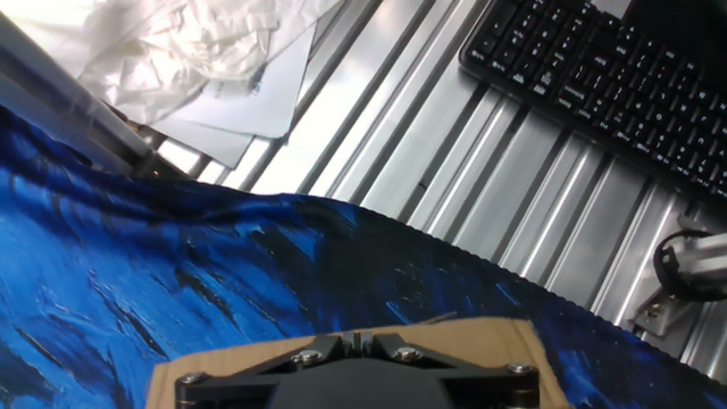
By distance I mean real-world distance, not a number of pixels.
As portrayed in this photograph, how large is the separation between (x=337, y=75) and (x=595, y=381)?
30.9cm

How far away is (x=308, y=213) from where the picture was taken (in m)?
0.389

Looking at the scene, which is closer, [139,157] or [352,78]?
[139,157]

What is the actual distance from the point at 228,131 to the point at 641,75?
0.336 meters

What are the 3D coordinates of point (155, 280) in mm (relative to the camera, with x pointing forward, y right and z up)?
(377, -155, -58)

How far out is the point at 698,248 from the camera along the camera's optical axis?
356 mm

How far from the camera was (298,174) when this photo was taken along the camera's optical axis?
406mm

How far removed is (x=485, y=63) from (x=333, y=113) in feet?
0.422

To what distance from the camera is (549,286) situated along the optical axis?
0.398m

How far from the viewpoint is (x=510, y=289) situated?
15.41 inches

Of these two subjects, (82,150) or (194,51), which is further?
(194,51)

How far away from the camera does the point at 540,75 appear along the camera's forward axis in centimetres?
41.5

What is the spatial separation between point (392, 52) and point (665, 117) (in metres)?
0.226

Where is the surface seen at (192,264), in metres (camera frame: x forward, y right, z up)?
(0.377, -0.128, -0.047)

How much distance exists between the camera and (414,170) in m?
0.414

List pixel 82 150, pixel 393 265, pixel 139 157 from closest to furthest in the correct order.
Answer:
pixel 82 150
pixel 139 157
pixel 393 265

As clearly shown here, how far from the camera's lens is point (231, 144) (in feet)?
1.330

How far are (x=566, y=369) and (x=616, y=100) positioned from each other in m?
0.214

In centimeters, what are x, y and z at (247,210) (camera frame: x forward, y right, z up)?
(38.3, -8.9, -0.8)

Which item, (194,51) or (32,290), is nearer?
(32,290)

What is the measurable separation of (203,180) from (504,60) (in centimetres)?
25.7

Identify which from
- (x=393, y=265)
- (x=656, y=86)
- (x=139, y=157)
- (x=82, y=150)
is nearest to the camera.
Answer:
(x=82, y=150)

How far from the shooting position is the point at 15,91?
0.774ft
